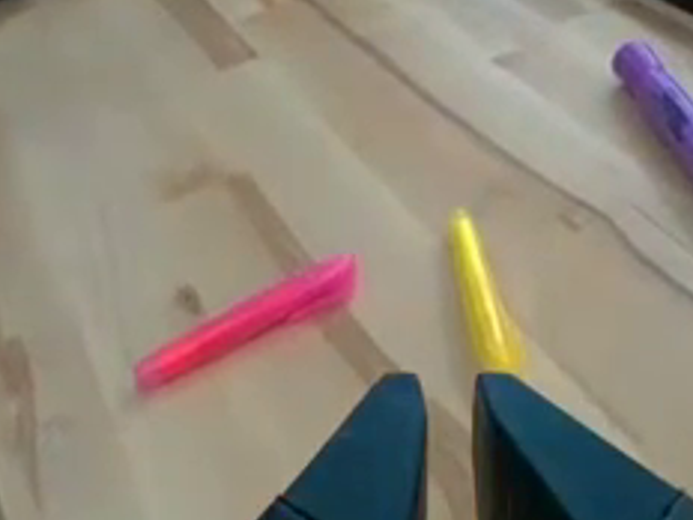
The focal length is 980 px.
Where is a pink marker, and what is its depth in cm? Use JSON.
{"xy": [321, 291], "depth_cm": 34.4}
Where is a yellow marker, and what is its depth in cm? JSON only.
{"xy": [491, 330], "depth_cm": 31.2}
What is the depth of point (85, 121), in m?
0.480
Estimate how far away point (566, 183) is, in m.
0.380
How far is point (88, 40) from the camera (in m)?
0.557
